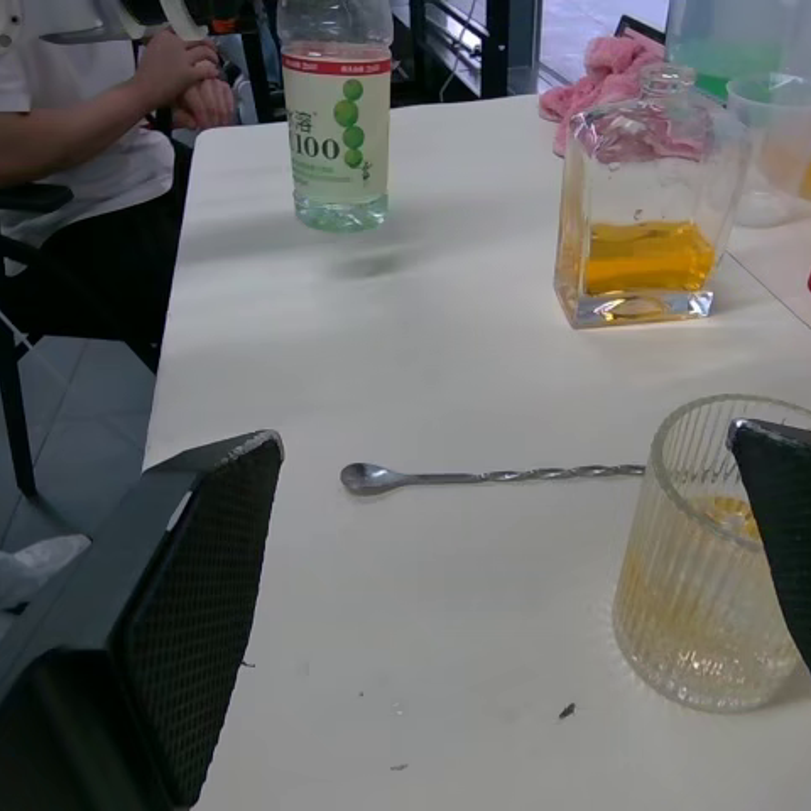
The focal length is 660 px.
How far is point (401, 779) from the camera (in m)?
0.221
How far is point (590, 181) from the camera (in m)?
0.366
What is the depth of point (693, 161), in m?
0.357
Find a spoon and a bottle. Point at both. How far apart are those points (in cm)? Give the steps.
Spoon: at (367, 480), depth ≈ 31.8 cm
Bottle: at (337, 54), depth ≈ 38.7 cm
Offset across the image ≈ 24.4 cm
Depth offset = 38.7 - 31.8 = 6.9 cm
Distance = √(offset across the image² + depth offset²) = √(24.4² + 6.9²) = 25.4 cm
